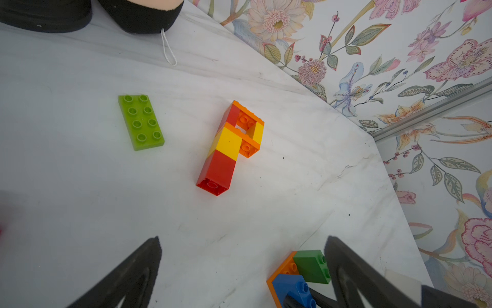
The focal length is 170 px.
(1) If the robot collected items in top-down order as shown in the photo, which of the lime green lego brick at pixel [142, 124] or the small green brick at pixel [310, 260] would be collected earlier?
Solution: the lime green lego brick
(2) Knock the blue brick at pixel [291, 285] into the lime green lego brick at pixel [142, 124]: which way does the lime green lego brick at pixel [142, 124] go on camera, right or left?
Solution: left
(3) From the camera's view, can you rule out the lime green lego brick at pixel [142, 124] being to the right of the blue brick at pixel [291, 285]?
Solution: yes
